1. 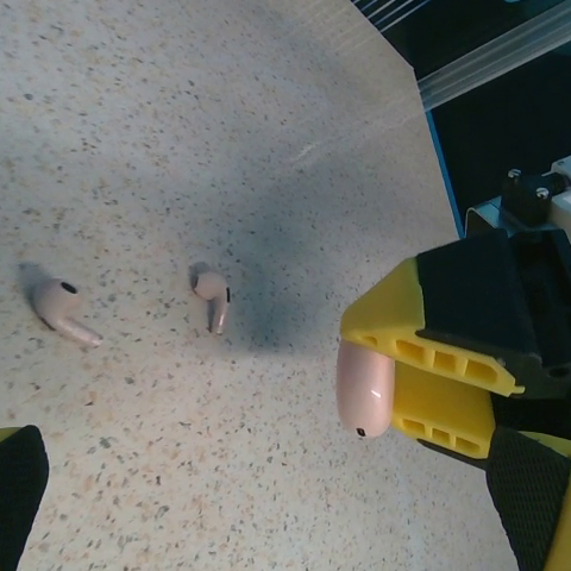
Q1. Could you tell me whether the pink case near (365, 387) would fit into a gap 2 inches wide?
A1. Yes.

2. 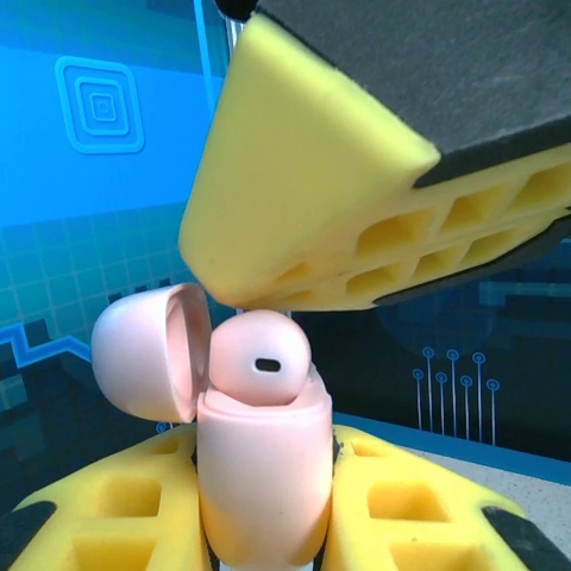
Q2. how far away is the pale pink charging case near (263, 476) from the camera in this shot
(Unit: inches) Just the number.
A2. 2.6

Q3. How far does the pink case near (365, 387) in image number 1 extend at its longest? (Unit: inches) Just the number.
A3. 1.4

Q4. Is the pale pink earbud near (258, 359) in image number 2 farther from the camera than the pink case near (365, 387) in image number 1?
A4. No.

